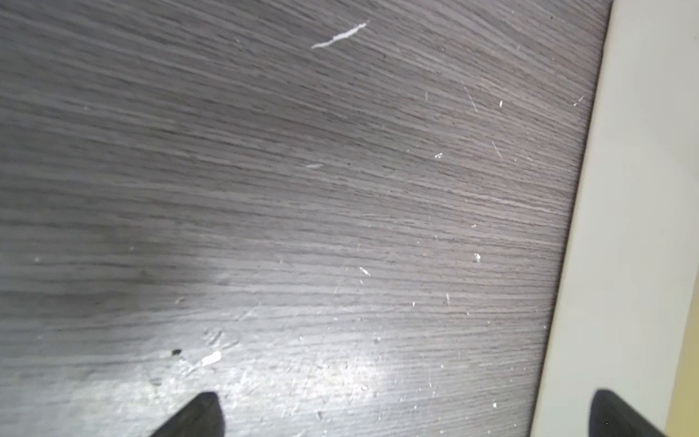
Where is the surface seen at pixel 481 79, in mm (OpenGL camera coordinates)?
(61, 60, -164)

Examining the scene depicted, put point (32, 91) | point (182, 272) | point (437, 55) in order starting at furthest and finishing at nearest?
point (437, 55)
point (182, 272)
point (32, 91)

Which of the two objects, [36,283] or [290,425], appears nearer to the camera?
[36,283]

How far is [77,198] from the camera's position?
0.382 feet

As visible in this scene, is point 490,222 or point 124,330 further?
point 490,222

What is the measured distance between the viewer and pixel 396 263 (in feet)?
0.53

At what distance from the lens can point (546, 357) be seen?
213mm

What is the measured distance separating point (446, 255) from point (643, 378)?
104 mm

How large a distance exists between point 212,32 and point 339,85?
4.3cm

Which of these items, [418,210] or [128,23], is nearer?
[128,23]

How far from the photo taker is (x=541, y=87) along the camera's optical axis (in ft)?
0.59

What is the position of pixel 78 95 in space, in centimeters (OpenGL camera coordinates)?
(-7.3, 3.2, -11.2)

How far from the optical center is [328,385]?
159 mm

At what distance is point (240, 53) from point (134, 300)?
0.08m

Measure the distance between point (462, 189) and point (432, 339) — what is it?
6.8 cm

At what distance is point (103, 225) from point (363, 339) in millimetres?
99

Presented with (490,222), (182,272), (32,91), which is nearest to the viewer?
(32,91)

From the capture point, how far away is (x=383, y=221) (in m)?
0.16

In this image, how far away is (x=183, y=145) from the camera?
124mm

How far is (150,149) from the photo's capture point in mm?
121

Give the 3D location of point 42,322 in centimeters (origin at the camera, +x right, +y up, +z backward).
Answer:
(-8.5, -2.7, -11.9)

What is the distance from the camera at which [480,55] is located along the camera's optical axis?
161 mm

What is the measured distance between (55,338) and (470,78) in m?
0.17
